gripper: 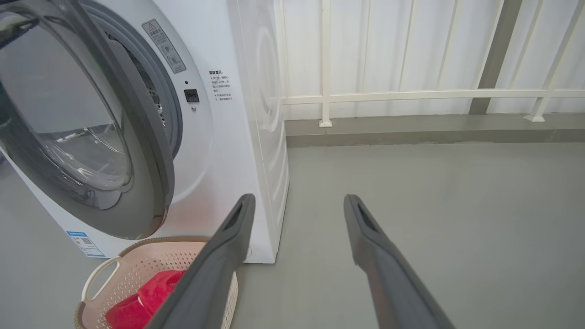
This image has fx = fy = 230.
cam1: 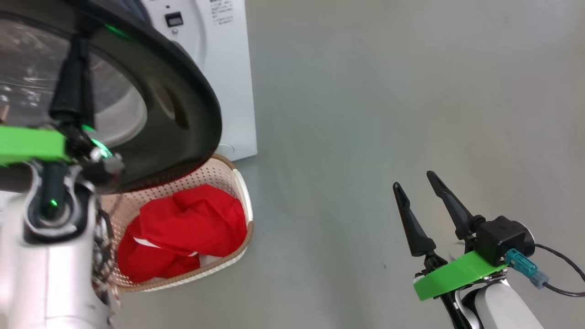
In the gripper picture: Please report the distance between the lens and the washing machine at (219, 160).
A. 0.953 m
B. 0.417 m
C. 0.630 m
B. 0.417 m
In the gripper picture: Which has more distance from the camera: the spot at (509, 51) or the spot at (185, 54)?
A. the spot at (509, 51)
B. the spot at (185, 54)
A. the spot at (509, 51)
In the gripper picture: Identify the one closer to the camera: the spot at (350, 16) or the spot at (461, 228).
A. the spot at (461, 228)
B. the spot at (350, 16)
A. the spot at (461, 228)
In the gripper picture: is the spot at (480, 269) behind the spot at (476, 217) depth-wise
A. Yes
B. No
B. No
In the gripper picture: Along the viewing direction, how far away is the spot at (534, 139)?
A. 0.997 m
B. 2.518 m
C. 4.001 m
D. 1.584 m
A. 0.997 m
